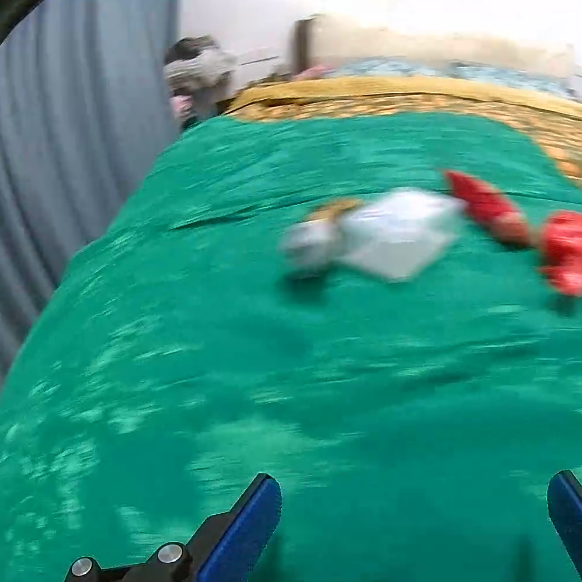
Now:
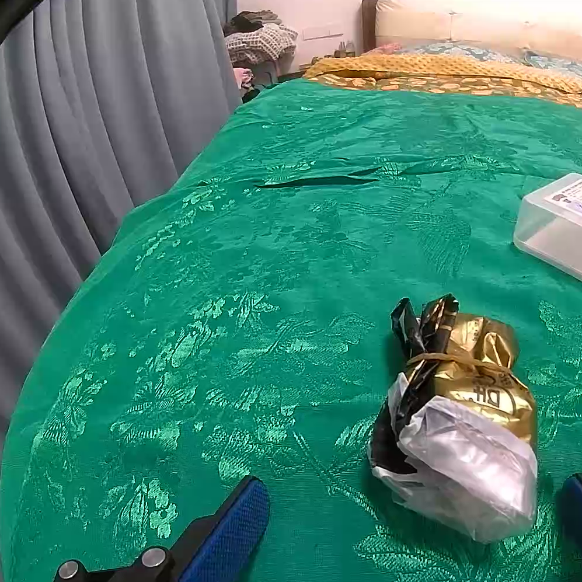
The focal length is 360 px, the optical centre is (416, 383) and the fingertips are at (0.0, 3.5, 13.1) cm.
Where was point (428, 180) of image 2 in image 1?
[294, 210]
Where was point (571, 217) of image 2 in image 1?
[371, 227]
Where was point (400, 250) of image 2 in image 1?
[254, 273]
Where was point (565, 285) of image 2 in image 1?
[370, 282]
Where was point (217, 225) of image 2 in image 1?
[135, 264]
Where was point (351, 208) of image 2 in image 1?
[229, 242]
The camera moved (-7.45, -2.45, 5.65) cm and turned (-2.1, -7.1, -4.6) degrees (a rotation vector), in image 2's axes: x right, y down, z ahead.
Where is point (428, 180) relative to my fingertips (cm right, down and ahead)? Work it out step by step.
In image 1: (294, 210)
Lens distortion: too large to triangulate
Depth by eye ≈ 24.5 cm
Right of the camera ≈ 0.9 cm
Down from the camera ≈ -15.6 cm
From the fingertips = (right, down, depth) - fingertips = (0.9, -15.6, 24.5) - (0.0, 3.5, 13.1) = (0.9, -19.1, 11.4) cm
Between the fingers? no
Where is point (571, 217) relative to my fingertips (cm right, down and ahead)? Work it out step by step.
In image 1: (371, 227)
Lens distortion: too large to triangulate
Depth by eye ≈ 16.0 cm
Right of the camera ≈ 8.1 cm
Down from the camera ≈ -8.7 cm
From the fingertips = (right, down, depth) - fingertips = (8.1, -8.7, 16.0) - (0.0, 3.5, 13.1) = (8.1, -12.2, 2.9) cm
Between the fingers? no
